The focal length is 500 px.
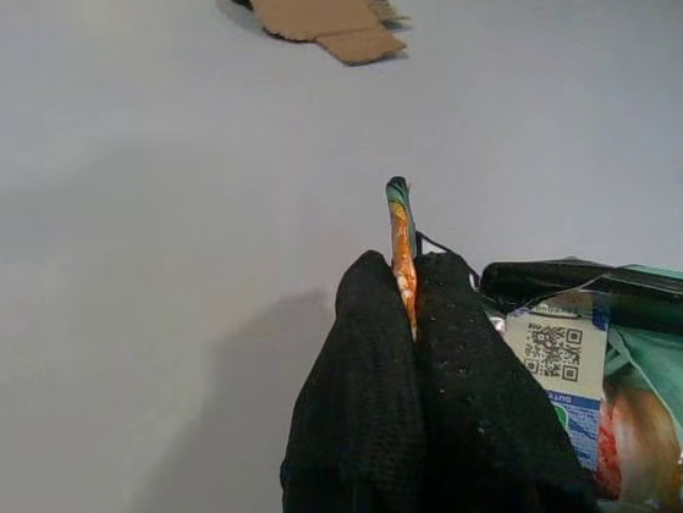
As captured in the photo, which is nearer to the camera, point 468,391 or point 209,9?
point 468,391

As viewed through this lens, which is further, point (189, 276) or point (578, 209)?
point (578, 209)

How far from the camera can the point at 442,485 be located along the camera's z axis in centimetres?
5.8

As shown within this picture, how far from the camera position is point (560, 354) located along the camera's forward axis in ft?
0.341

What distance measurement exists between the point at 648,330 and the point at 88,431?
0.120 m

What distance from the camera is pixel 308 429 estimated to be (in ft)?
0.201

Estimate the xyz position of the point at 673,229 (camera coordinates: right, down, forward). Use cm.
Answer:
(14.2, -1.2, 20.4)

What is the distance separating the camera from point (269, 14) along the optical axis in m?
0.250

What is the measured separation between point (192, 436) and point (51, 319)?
0.154 feet

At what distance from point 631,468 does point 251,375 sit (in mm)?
86

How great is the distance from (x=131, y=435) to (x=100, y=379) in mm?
16

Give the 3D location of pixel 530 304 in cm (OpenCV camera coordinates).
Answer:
(4.2, 1.1, 10.7)

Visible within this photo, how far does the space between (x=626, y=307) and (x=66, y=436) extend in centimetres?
12.0

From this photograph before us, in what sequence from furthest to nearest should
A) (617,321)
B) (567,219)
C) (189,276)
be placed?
(567,219) > (189,276) > (617,321)

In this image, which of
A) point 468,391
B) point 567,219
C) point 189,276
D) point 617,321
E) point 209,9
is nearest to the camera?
point 468,391

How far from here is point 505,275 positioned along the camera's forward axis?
0.107 metres

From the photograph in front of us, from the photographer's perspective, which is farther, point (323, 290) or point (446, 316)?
point (323, 290)

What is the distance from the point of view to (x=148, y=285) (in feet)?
0.449

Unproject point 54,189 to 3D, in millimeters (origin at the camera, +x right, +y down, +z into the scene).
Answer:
(-87, -20, 152)

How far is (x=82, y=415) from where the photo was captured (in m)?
0.111

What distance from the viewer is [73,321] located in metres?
0.126

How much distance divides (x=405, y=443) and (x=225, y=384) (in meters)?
0.076

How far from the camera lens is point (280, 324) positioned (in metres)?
0.137
